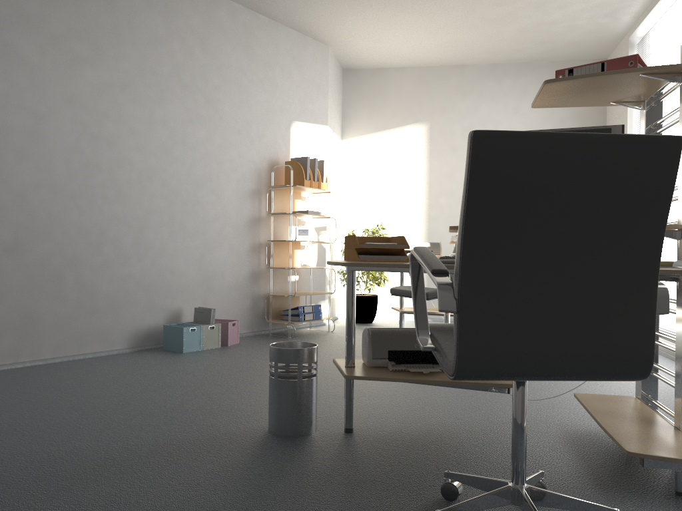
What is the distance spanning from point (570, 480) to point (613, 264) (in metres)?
0.97

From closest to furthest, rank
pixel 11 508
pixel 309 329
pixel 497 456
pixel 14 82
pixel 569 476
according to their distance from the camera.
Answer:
pixel 11 508
pixel 569 476
pixel 497 456
pixel 14 82
pixel 309 329

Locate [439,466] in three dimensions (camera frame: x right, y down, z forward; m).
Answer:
(0.35, 0.76, 2.13)

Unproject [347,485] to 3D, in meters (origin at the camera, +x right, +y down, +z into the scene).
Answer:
(0.02, 0.76, 1.95)

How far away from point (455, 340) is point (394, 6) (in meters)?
4.58

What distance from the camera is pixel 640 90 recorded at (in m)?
2.44

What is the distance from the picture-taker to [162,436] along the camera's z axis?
243cm

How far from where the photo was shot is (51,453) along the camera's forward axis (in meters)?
2.20

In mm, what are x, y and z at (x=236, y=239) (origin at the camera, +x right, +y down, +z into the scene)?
(-942, -141, 5306)

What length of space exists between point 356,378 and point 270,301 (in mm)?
3417

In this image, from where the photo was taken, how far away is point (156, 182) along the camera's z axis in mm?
4632

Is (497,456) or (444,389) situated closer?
(497,456)

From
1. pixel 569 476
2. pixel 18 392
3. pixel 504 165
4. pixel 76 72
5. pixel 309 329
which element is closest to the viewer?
pixel 504 165

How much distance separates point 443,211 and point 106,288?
397 cm

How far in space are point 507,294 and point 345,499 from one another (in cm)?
88

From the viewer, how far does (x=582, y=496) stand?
1.88 meters

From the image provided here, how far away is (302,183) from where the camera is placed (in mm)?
5487

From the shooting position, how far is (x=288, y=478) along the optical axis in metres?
1.99

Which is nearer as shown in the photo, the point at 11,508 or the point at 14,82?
the point at 11,508

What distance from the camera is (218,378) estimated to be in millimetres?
3570

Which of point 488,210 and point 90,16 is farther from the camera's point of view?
point 90,16

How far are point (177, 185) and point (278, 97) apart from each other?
60.0 inches

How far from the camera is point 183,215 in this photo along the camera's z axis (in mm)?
4843
